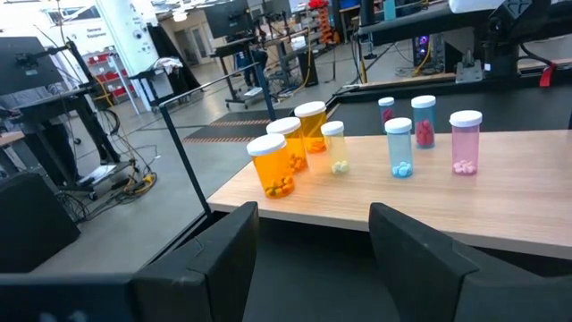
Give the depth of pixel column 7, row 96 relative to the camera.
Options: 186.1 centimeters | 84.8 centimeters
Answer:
186.1 centimeters
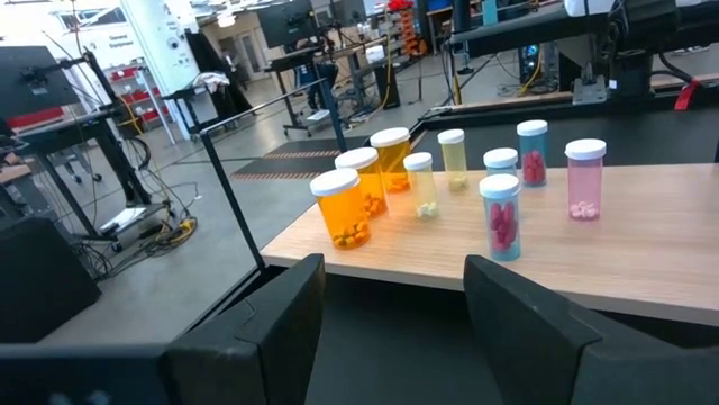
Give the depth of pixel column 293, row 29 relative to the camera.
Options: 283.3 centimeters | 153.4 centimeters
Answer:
283.3 centimeters
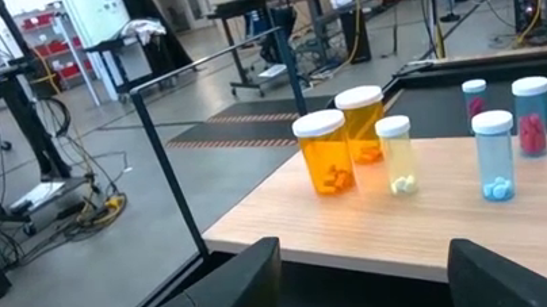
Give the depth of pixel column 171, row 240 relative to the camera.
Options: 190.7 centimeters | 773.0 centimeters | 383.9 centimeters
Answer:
190.7 centimeters
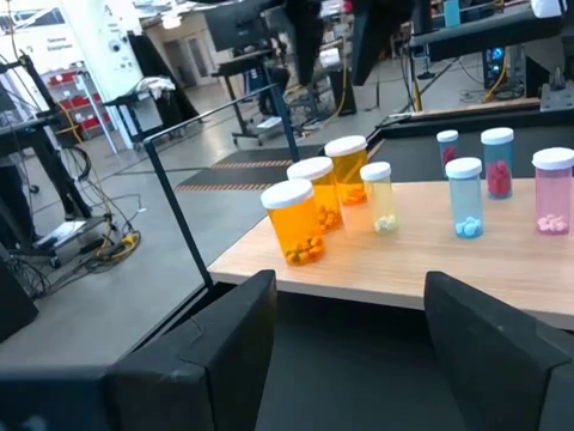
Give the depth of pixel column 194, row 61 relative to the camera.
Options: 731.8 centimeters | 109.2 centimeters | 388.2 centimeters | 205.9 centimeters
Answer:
388.2 centimeters
